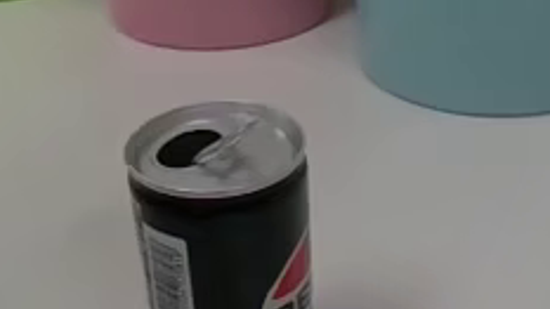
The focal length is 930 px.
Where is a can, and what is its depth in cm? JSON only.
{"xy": [223, 215], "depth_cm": 24.9}
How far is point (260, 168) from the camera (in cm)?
25.7
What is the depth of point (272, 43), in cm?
57.4
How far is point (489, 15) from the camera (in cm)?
44.9
